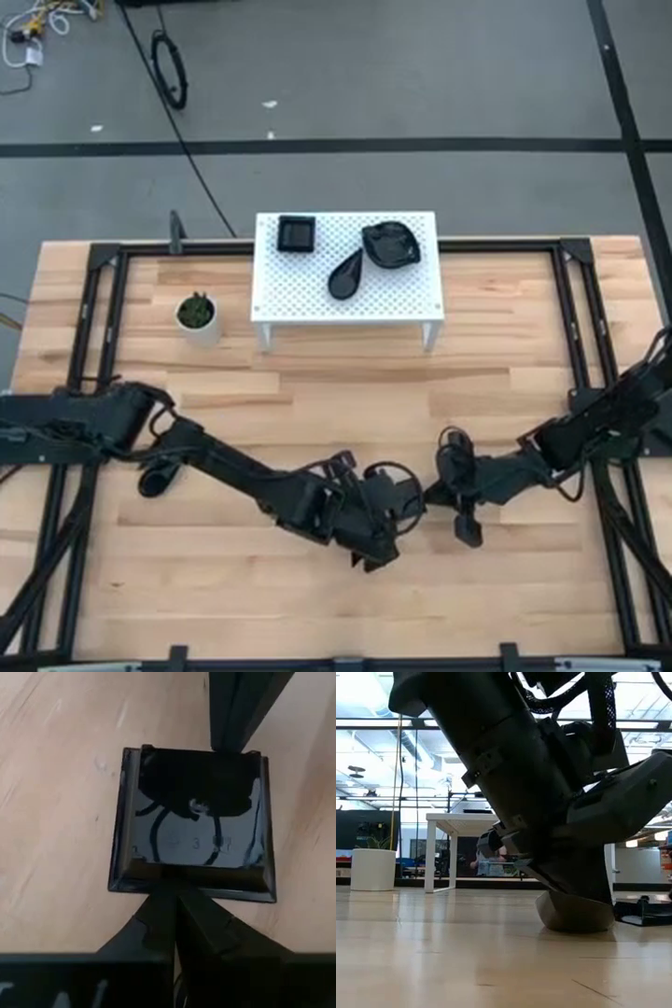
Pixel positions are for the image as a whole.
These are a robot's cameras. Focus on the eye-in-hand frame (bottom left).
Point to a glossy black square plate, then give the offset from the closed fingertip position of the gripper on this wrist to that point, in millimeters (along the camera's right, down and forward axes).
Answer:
(192, 825), offset (6, -25, -6)

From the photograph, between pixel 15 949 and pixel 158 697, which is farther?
pixel 158 697

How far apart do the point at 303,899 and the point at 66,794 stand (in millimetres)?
97

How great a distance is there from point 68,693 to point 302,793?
0.357ft

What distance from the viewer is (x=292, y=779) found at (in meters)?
0.125

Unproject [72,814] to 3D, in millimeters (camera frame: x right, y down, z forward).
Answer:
(-37, -10, 115)

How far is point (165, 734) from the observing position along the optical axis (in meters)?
0.128

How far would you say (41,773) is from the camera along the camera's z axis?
11.9cm

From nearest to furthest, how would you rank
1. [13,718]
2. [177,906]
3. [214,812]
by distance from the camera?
[177,906], [214,812], [13,718]

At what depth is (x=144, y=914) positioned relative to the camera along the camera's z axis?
7.6cm

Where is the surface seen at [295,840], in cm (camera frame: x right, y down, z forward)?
(4.8, 0.0, 11.7)

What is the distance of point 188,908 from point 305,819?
6.7 cm

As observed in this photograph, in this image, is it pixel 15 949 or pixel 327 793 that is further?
pixel 327 793

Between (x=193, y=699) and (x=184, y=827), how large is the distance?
0.066 m

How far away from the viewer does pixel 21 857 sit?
0.356 ft

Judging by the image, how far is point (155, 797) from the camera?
4.19 inches

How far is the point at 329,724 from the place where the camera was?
0.441ft

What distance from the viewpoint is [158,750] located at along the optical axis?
4.37 inches
